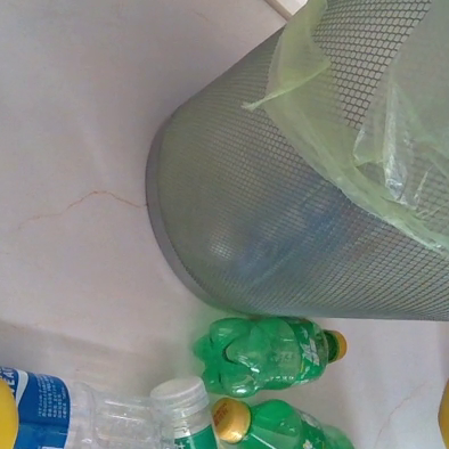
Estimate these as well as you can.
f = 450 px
teleop check: sideways distance from claw to the pale green liner at [356, 189] in metres? Answer: right: 0.060 m
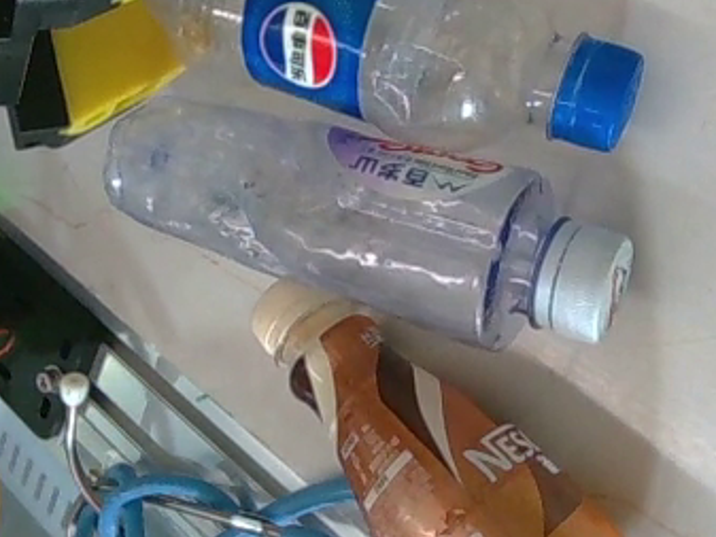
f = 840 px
teleop check: sideways distance from claw to the blue-labelled bottle at [396, 45] in metres? Answer: right: 0.007 m
